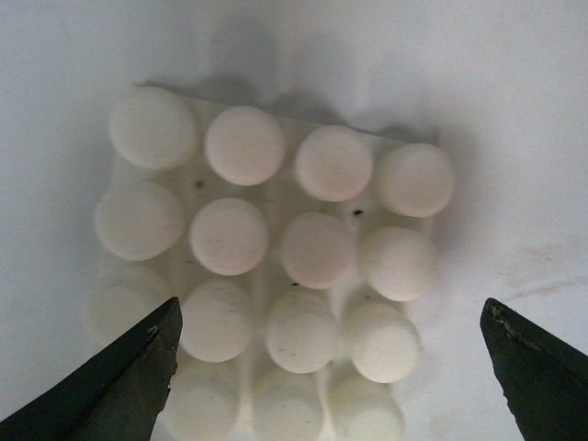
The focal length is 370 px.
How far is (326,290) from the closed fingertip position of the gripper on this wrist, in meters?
0.060

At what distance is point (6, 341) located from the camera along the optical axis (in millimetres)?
149

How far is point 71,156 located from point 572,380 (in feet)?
0.568

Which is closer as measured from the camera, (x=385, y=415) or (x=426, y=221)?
(x=385, y=415)

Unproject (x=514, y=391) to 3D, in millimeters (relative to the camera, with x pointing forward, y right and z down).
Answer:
(87, 53, 40)

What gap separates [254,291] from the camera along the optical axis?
0.153m

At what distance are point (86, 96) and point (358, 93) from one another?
0.112 metres

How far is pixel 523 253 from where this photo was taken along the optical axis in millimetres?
169

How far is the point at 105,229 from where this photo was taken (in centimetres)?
12.9

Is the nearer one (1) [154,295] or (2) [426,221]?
(1) [154,295]

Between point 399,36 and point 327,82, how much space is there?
3.7cm

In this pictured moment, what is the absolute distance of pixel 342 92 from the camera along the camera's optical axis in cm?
15.6

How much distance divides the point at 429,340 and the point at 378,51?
130 mm

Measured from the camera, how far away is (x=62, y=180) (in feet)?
0.481

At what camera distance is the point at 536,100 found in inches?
6.47

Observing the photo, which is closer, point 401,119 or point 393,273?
point 393,273

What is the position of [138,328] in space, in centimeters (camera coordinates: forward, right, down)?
(8.4, -3.6, 2.4)

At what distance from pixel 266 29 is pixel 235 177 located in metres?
0.067

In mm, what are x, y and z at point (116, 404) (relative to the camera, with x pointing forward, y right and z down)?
(70, -35, 35)

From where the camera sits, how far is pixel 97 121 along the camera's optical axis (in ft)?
0.481

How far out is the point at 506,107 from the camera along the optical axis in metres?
0.163

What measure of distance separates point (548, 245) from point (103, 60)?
0.212m

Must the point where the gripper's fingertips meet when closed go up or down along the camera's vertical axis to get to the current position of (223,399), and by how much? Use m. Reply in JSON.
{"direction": "down", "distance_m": 0.044}

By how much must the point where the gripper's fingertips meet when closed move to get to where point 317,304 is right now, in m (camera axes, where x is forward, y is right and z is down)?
(0.042, 0.001, 0.009)

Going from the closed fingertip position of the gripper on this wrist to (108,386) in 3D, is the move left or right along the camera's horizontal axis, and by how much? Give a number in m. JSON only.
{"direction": "left", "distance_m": 0.042}
